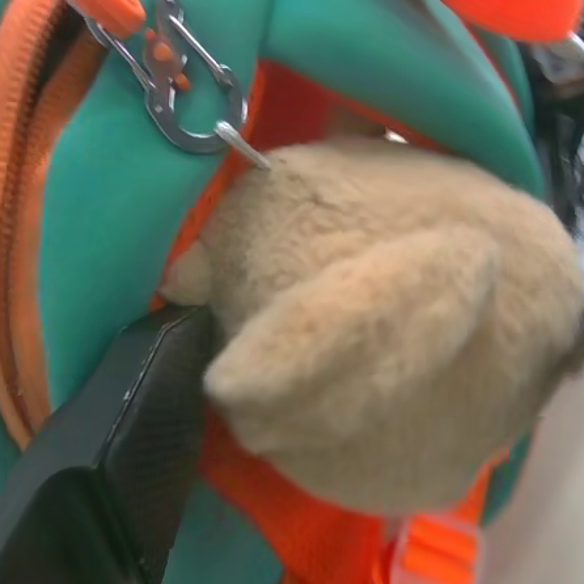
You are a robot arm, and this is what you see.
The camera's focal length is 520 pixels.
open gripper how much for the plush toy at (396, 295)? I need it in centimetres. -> 6.5 cm
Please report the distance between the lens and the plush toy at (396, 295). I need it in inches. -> 2.7 in
